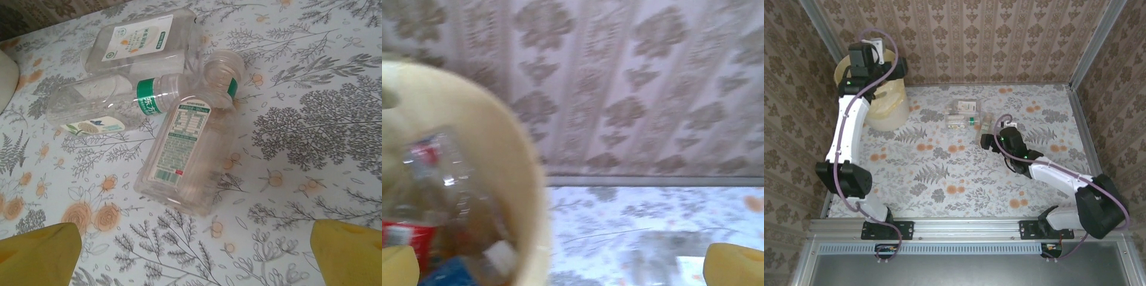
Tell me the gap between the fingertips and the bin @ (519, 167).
0.142 metres
